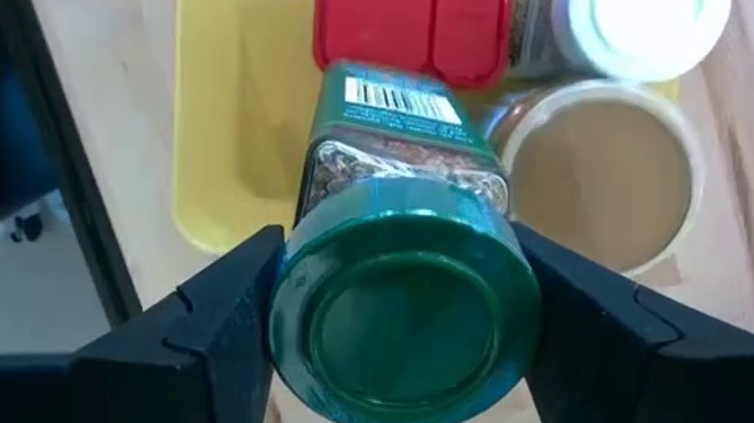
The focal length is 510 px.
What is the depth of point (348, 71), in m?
0.152
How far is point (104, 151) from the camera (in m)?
0.264
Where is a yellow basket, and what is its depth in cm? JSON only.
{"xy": [246, 71], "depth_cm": 25.3}
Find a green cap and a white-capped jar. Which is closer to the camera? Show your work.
Green cap: at (406, 315), depth ~ 8.2 cm
White-capped jar: at (623, 5), depth ~ 13.9 cm
Comparison: 8.2 < 13.9
Closer to the camera: green cap
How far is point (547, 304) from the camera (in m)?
0.081
